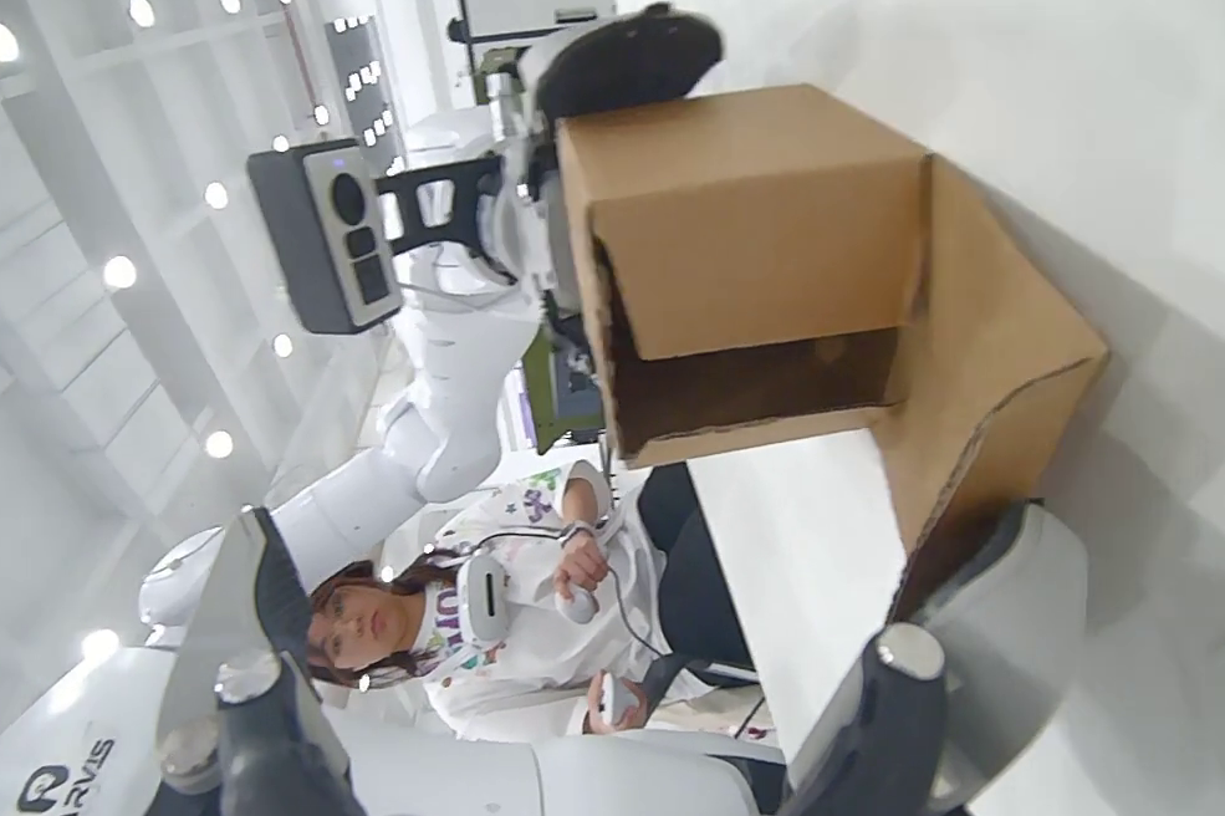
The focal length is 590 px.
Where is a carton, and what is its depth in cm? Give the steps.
Location: (781, 266)
Edge pixels: (715, 451), (896, 133)
Size in pixels = √((896 - 715)² + (451 - 133)²) = 366 px
True size ≈ 9.1 cm
Depth = focal length · true size / size in pixels = 590 · 9.1 / 366 = 14.7 cm
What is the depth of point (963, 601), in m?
0.08
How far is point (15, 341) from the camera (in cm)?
383.0
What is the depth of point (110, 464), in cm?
436.2
